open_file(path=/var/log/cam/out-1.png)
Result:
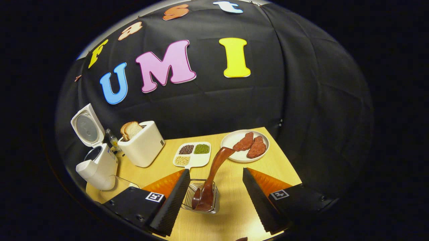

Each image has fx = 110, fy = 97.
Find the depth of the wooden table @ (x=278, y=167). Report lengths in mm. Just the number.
288
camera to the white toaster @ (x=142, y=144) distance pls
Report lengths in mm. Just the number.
380
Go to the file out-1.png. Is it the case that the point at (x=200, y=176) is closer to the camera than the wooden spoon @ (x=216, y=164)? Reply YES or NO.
NO.
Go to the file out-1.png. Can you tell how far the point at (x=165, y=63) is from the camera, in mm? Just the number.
481
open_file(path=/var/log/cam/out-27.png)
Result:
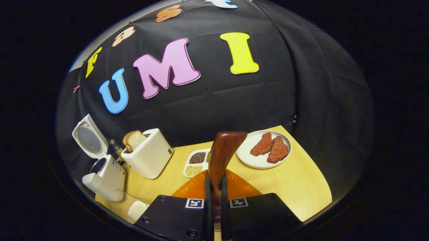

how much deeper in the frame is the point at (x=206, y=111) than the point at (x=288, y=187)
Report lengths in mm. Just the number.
396
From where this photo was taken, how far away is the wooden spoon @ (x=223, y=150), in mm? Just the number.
91
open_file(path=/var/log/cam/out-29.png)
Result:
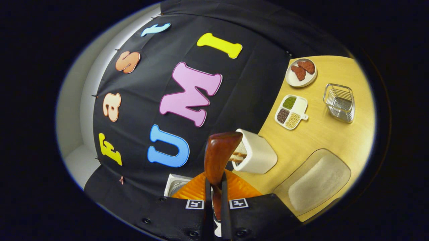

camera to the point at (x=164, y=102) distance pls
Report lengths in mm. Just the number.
601
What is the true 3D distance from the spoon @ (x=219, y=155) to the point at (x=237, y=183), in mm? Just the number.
47
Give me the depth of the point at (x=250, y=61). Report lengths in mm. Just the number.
572
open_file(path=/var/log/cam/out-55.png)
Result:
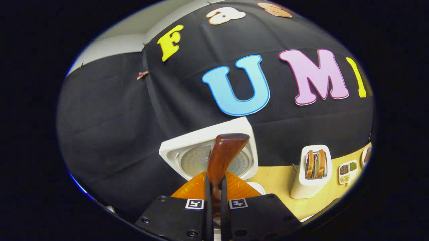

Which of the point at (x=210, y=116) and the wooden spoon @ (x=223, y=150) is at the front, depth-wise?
wooden spoon @ (x=223, y=150)
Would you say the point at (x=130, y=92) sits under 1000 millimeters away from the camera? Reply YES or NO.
YES.
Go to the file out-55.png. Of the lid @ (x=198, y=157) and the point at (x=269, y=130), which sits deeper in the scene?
point at (x=269, y=130)
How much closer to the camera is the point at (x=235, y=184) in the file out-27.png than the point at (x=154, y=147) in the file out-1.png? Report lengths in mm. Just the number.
358
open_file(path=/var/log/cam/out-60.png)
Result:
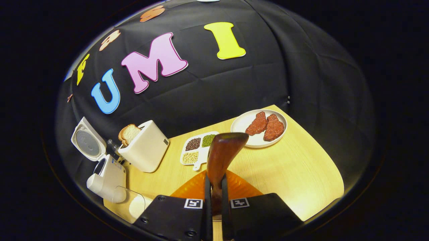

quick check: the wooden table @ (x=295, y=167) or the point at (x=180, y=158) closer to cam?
wooden table @ (x=295, y=167)
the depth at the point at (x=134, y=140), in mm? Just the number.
312
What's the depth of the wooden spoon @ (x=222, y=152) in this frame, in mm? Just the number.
89
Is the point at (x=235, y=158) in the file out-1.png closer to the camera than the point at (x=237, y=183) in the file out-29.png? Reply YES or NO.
NO.
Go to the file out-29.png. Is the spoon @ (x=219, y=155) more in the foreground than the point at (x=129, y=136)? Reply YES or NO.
YES.
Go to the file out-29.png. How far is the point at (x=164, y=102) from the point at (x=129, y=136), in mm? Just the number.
401
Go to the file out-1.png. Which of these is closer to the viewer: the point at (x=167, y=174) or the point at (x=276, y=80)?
point at (x=167, y=174)
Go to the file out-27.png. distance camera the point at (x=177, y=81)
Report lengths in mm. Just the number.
502
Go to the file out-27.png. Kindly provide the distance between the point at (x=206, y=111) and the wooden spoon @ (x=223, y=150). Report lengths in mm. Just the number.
505
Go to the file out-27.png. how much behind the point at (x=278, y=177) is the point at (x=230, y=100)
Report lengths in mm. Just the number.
330
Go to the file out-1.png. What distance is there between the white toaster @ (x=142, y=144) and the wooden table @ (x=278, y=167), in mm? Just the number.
540
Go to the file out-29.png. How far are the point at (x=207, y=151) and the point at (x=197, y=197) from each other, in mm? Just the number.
52
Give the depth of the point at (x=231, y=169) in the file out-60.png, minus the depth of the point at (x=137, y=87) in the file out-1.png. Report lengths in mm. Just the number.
-257
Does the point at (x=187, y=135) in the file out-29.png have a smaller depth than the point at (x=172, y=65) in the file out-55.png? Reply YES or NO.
NO.
